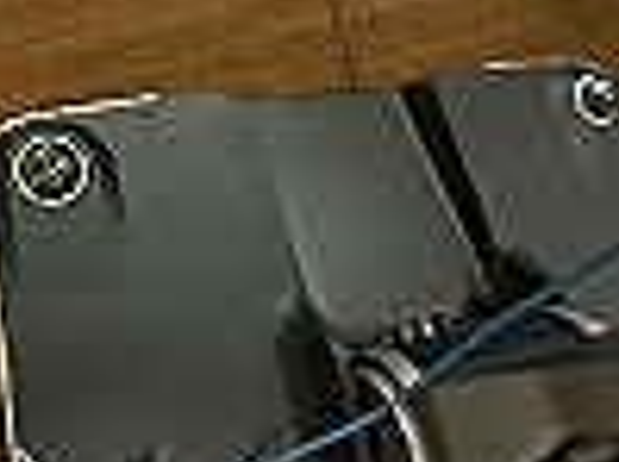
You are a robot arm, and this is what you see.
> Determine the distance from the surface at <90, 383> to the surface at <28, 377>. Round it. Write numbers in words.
Four centimetres
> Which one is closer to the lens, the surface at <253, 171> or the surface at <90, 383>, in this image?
The surface at <90, 383>
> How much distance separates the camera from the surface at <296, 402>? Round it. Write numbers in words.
Forty-two centimetres
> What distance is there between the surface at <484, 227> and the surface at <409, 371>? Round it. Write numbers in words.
Twenty-two centimetres
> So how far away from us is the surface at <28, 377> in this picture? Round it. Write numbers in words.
Thirty-seven centimetres
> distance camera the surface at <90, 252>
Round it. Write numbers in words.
Forty-one centimetres
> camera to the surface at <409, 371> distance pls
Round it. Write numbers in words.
Thirty-six centimetres
